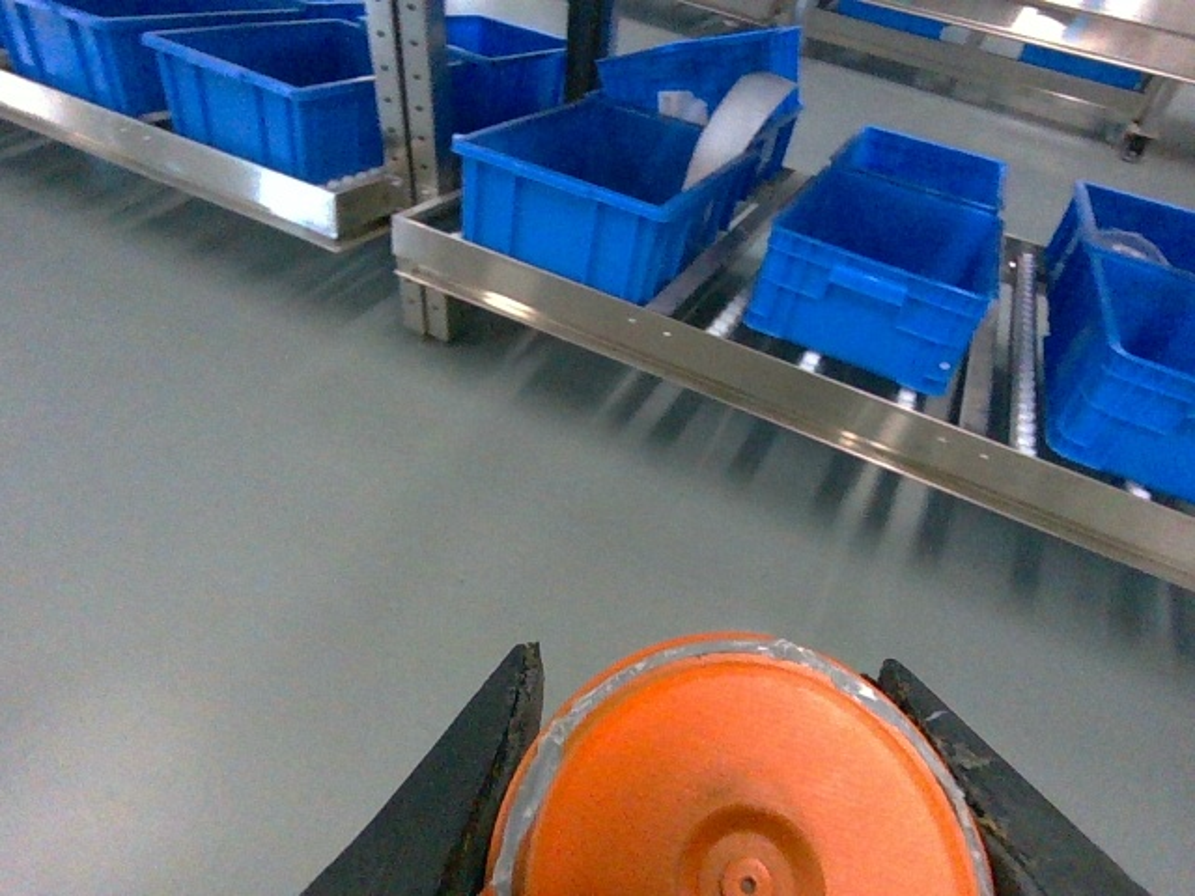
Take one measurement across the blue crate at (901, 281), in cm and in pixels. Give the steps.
Physical span ≈ 30.6 cm
Endpoints: (773, 233), (985, 312)
Apparent span = √((985 − 773)² + (312 − 233)²) = 226 px
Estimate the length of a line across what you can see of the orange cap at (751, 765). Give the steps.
Physical span ≈ 4.0 cm
Endpoints: (521, 765), (943, 765)
Apparent span = 943 − 521 = 422 px
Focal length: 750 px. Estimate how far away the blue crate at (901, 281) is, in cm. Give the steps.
Depth = focal length × physical span ÷ apparent span = 750 × 30.6 ÷ 226 = 101.5 cm
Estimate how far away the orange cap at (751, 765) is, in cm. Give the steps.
Depth = focal length × physical span ÷ apparent span = 750 × 4.0 ÷ 422 = 7.1 cm
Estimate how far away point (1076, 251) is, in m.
1.383
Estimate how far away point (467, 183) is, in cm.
112.7
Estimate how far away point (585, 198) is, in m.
1.067
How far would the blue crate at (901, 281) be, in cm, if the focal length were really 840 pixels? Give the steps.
Depth = focal length × physical span ÷ apparent span = 840 × 30.6 ÷ 226 = 113.7 cm
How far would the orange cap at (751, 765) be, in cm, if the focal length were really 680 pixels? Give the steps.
Depth = focal length × physical span ÷ apparent span = 680 × 4.0 ÷ 422 = 6.4 cm
